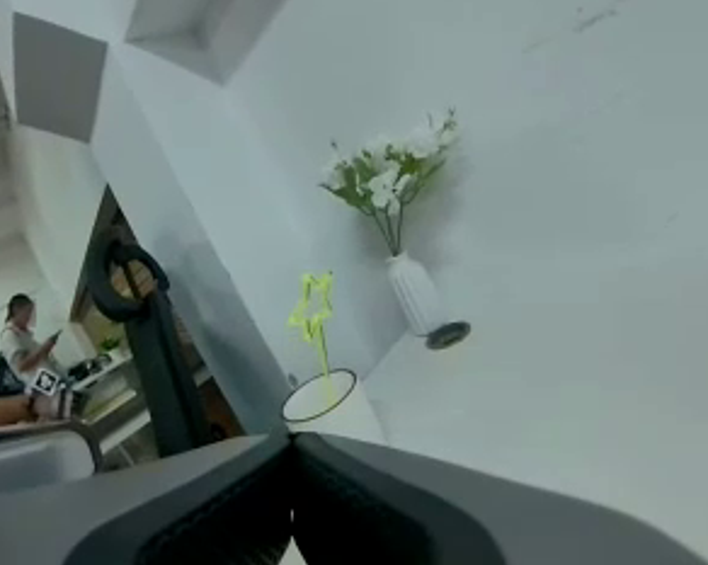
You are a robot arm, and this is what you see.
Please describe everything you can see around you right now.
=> My gripper's dark fingers are at the bottom of the view, pointing towards a white surface against pale walls. Ahead are a white ribbed vase of white flowers, a small dark round object by its base, and a white dark-rimmed container holding a yellow-green star on a stick. Off to the left, a person in a light top is looking at a handheld device, near some shelves and a dark upright object with a ring at the top.
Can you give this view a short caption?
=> A robot gripper faces white flowers in a vase and a star-topped stick in a pale corner.
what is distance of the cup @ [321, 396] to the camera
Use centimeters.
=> approx. 34.1 cm
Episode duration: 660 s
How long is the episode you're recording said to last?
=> 660 seconds
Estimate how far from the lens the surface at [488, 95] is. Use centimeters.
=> approx. 41.1 cm
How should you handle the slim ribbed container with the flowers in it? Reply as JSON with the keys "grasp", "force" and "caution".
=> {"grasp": "around the middle of the ribbed body, below the stems", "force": "gentle but steady", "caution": "keep it upright and avoid crushing or snagging the flowers"}
